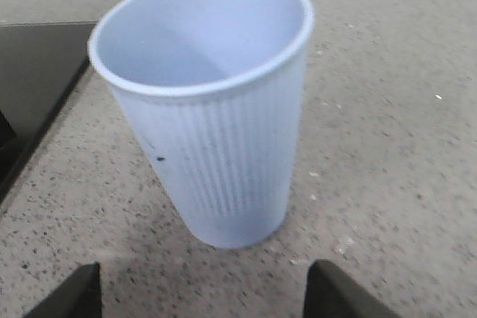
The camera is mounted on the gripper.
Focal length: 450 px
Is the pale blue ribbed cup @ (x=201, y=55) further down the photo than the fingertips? nope
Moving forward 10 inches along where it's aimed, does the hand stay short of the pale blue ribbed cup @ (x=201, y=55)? nope
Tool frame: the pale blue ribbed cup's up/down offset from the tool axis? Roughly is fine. up: 2 inches
